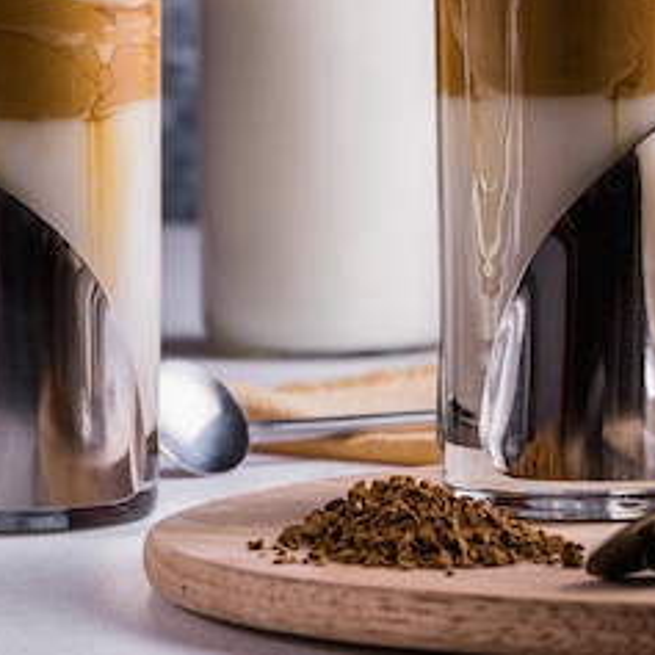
I want to know how far the metal spoon at (230, 432) is from the camera. I need it in inches. Roughly is fine. Digits only.

37

nearer the camera? the spoon handle at (415, 421) or the coffee granule pile

coffee granule pile

How much distance separates the camera from the glass mug of milk at (601, 142) (inches)? Roughly is fine. Digits only.

32

What's the distance between the metal spoon at (230, 432) and the coffee granule pile at (415, 532) (inches)? Roughly is fine. Digits only.

6

